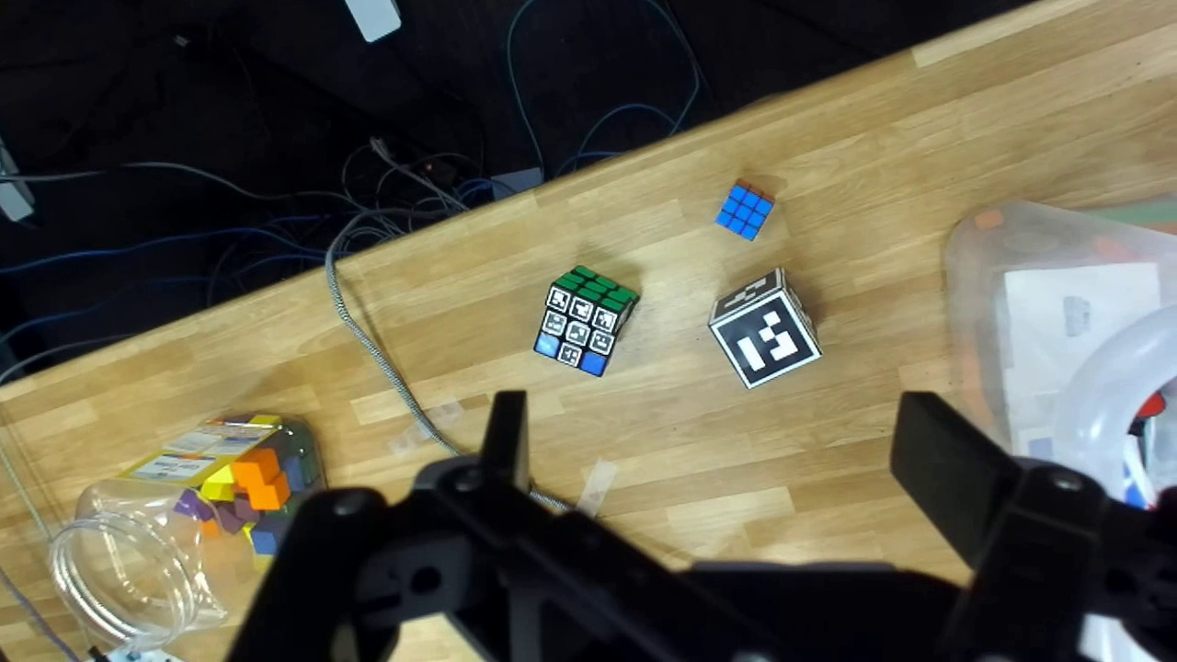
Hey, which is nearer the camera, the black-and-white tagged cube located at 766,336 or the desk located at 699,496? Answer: That would be the black-and-white tagged cube.
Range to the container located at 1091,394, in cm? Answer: The camera is 20.5 cm from the container located at 1091,394.
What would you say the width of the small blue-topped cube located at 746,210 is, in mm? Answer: 31 mm
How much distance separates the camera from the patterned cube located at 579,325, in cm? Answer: 48.9 cm, roughly.
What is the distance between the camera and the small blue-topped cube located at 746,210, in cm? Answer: 46.4 cm, roughly.
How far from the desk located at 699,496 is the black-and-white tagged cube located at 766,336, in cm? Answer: I get 18.3 cm.
